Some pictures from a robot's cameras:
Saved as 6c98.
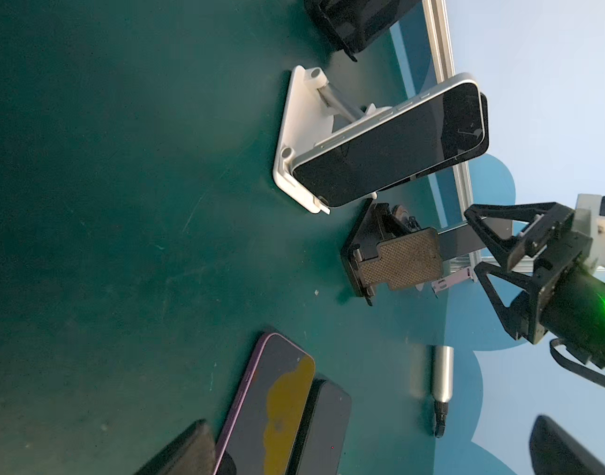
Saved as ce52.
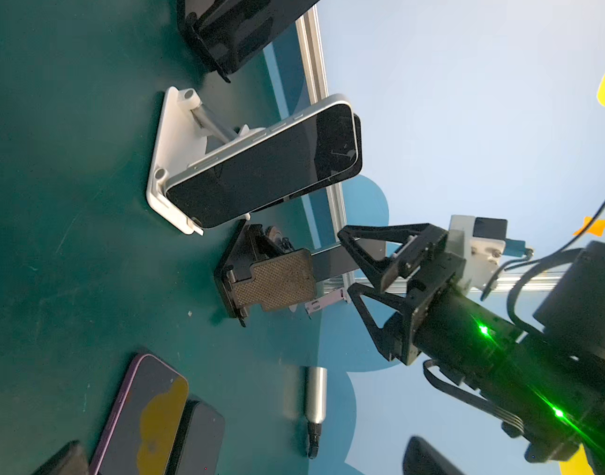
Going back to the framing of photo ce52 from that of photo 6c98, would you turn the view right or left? Right.
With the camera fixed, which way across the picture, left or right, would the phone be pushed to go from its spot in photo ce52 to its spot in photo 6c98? Right.
